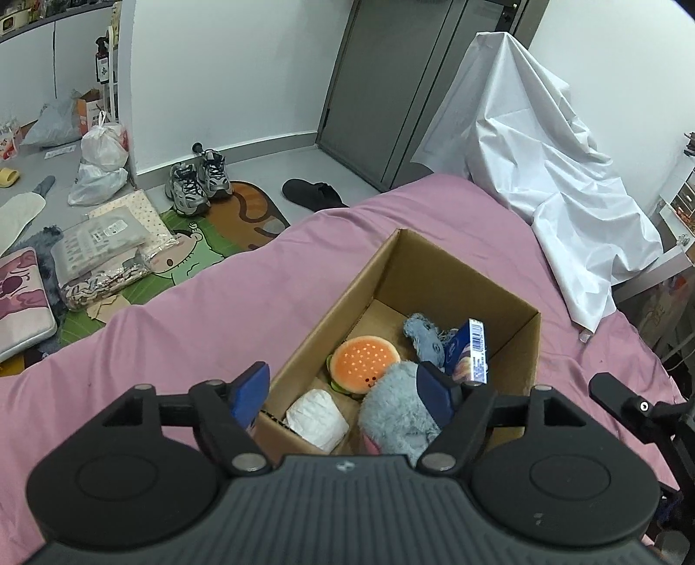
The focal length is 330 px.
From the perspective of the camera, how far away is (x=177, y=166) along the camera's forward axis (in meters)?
0.947

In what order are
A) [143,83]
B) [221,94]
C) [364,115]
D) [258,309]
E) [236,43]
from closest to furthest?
[258,309]
[143,83]
[236,43]
[221,94]
[364,115]

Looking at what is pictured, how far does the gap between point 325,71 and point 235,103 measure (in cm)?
45.1

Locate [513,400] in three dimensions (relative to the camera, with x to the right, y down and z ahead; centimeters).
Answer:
(5.3, 3.5, 8.8)

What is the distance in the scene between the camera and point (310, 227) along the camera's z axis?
15.18 inches

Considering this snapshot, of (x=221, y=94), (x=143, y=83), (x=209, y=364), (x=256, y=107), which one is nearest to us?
(x=209, y=364)

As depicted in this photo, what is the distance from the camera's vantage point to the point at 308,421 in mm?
206

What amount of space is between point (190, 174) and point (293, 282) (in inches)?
33.82

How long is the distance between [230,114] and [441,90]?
0.802m

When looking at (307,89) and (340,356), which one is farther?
(307,89)

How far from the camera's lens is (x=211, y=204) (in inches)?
40.33

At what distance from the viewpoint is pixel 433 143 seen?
72.3 cm

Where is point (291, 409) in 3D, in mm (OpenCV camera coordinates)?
(-37, 82, 212)

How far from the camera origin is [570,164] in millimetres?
594

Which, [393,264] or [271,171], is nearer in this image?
[393,264]

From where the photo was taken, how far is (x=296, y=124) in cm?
134.7

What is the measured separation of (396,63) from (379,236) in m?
1.052

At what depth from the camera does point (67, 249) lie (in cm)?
67.5

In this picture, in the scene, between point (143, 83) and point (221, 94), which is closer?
point (143, 83)

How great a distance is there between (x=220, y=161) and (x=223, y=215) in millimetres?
210

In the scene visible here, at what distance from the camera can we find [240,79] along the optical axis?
980 mm

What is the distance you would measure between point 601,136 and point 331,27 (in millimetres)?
1110

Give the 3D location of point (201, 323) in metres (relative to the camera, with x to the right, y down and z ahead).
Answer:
(-0.124, 0.028, 0.262)
